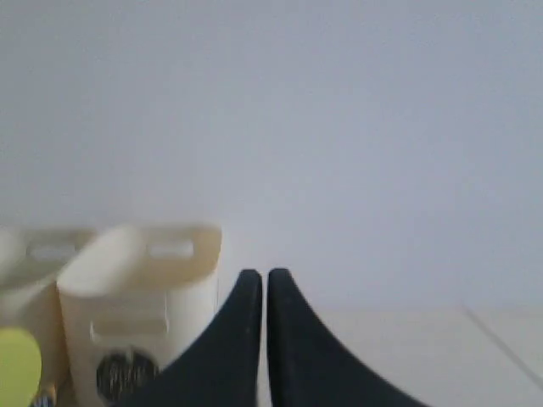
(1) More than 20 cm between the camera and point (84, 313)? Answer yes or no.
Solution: Yes.
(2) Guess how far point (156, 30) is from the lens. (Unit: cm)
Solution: 61.3 cm from the camera.
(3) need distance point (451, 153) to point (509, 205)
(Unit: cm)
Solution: About 13.2 cm.
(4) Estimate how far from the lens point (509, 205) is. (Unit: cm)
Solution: The depth is 68.4 cm.
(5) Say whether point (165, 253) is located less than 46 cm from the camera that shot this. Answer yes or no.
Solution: No.
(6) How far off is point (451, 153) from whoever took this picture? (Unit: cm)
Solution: The depth is 66.4 cm.
